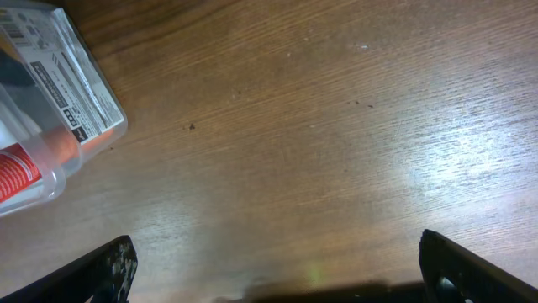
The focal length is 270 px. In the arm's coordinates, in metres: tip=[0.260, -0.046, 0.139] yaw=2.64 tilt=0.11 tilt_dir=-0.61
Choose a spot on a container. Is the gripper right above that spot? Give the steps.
Container: at (62, 114)
Spot straight below the gripper: (287, 121)
Gap right in the image: about -0.146 m
Gap up in the image: about 0.019 m
Image right, in the arm's axes = (cos(yaw), sin(yaw)) = (cos(2.64), sin(2.64)) = (-0.877, 0.481)
Image up, in the arm's axes = (-sin(yaw), cos(yaw)) = (-0.481, -0.877)
Move = gap right * image right + gap up * image up = -0.146 * (-0.877, 0.481) + 0.019 * (-0.481, -0.877) = (0.119, -0.087) m
Goal = tip + move = (0.260, -0.046) + (0.119, -0.087) = (0.379, -0.133) m
Distance to move = sqrt(0.119^2 + (-0.087)^2) = 0.147 m
Lined up (within 0.02 m)? 0.147 >= 0.02, so no
